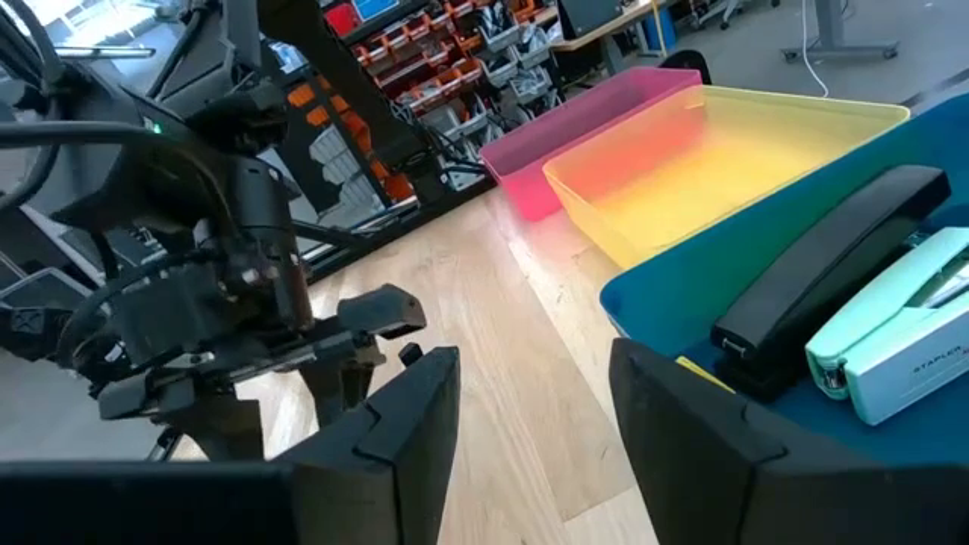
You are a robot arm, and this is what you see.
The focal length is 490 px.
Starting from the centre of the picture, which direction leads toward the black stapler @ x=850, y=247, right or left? right
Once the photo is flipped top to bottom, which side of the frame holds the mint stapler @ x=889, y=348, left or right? right
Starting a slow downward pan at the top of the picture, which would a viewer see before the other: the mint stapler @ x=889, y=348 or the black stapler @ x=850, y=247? the black stapler
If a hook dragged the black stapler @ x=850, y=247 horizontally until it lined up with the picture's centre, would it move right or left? left
